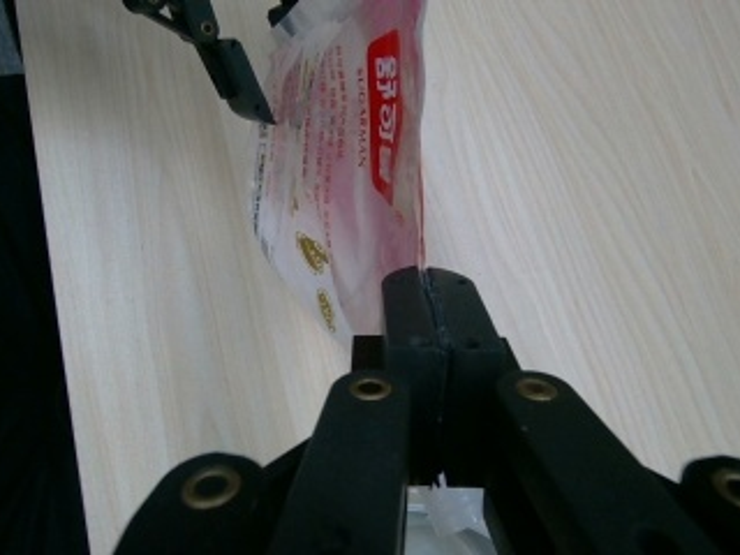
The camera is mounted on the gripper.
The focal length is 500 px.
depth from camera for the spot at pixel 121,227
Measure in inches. 11.4 inches.
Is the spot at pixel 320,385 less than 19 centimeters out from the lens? No.
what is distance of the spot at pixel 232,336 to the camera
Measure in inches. 11.2 inches.
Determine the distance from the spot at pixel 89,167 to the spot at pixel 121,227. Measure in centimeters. 4.2 centimeters.
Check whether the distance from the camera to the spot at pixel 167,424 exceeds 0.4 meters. No.
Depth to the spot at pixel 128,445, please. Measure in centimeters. 26.2 centimeters.
